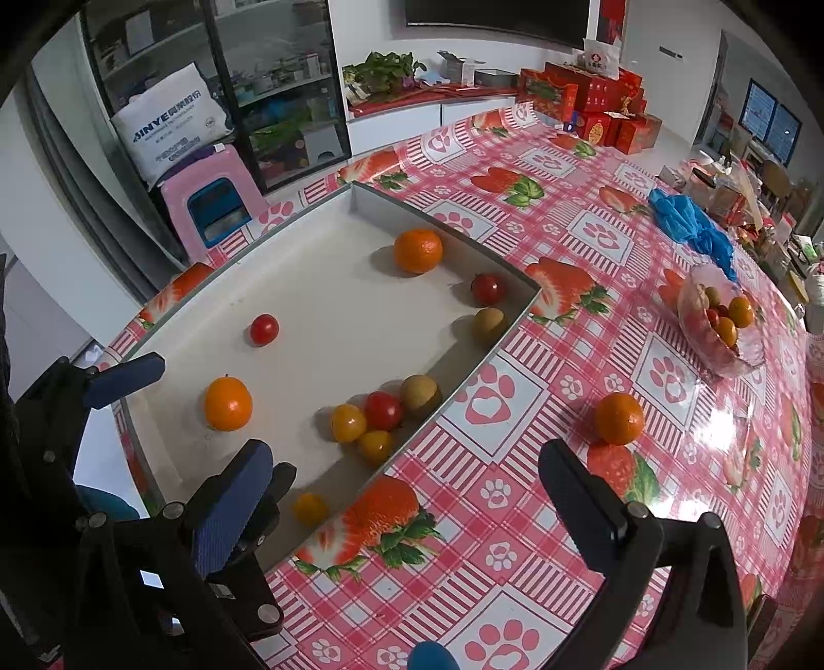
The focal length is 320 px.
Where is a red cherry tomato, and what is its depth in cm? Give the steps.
Pixel: (381, 408)
Edges: (363, 407), (402, 414)
Apparent size = sqrt((402 - 363)^2 + (414 - 407)^2) = 40 px
Real size: about 2.4 cm
Depth = focal length * real size / apparent size = 320 * 2.4 / 40 = 19.2 cm
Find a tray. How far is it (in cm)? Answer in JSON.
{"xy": [361, 324], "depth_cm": 23.8}
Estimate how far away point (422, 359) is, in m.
0.22
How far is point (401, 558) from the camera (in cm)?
16.0
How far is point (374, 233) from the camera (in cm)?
29.0
